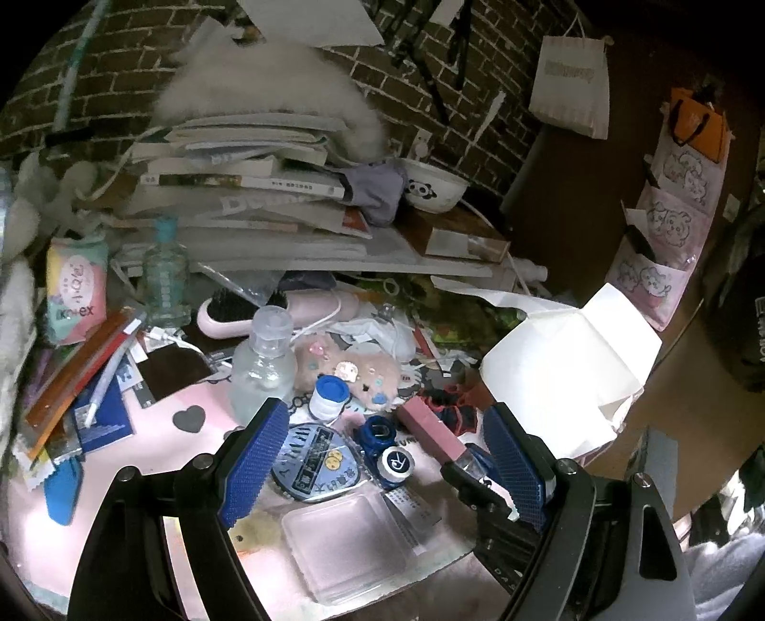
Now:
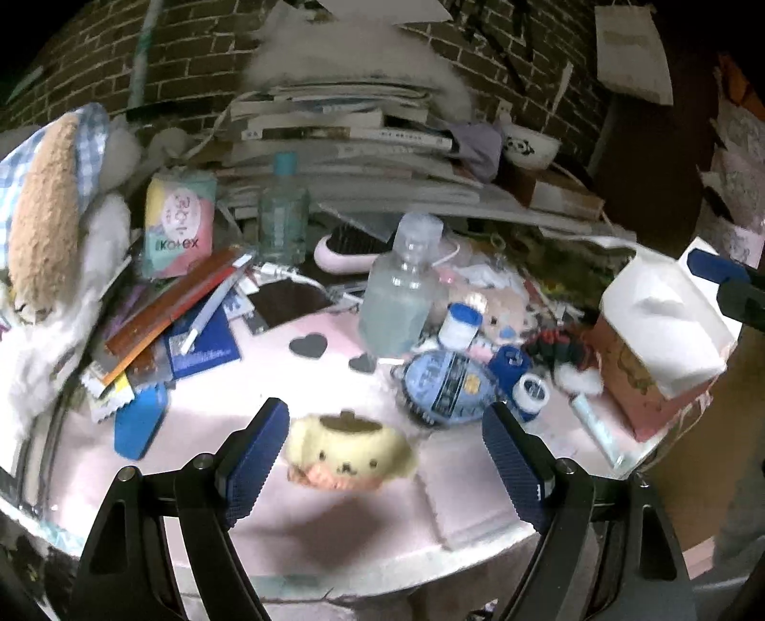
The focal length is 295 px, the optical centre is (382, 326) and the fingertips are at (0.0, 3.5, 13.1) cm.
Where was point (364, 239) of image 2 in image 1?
[243, 302]
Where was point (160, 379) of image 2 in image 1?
[72, 452]
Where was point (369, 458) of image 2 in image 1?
[235, 534]
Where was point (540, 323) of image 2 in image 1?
[425, 377]
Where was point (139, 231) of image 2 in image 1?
[44, 292]
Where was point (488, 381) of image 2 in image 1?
[351, 456]
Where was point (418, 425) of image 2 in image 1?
[282, 499]
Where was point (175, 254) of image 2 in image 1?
[73, 322]
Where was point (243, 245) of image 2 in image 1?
[135, 306]
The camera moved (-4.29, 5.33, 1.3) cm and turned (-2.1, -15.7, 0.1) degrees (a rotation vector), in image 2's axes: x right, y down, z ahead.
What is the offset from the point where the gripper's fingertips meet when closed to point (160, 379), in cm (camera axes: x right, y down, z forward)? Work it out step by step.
Match in image 1: (72, 452)
Lens distortion: too large to triangulate
Depth by eye ≈ 15.5 cm
Right of the camera ≈ -14.9 cm
Down from the camera ≈ 3.6 cm
Offset = (right, down, depth) - fingertips = (-14.9, 3.6, 15.5) - (0.0, 3.5, 13.1) = (-14.9, 0.1, 2.4) cm
If I closed now, would that point be between the fingertips? no
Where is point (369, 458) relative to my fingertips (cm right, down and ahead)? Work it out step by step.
Match in image 1: (235, 534)
Lens distortion: too large to triangulate
Depth by eye ≈ 13.7 cm
Right of the camera ≈ -0.6 cm
Down from the camera ≈ 6.6 cm
Offset = (right, down, depth) - fingertips = (-0.6, 6.6, 13.7) - (0.0, 3.5, 13.1) = (-0.6, 3.1, 0.6) cm
If I closed now, would that point be between the fingertips? no
